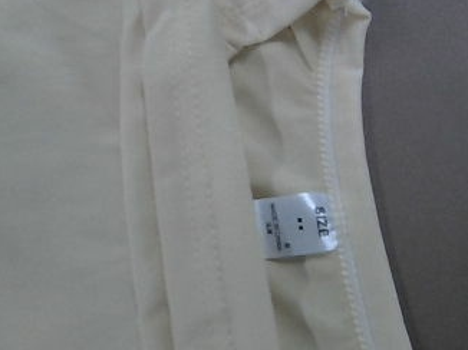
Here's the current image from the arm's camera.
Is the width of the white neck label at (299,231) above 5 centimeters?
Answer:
No
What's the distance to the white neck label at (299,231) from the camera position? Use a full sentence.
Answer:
From the lens, the white neck label at (299,231) is about 22.3 centimeters away.
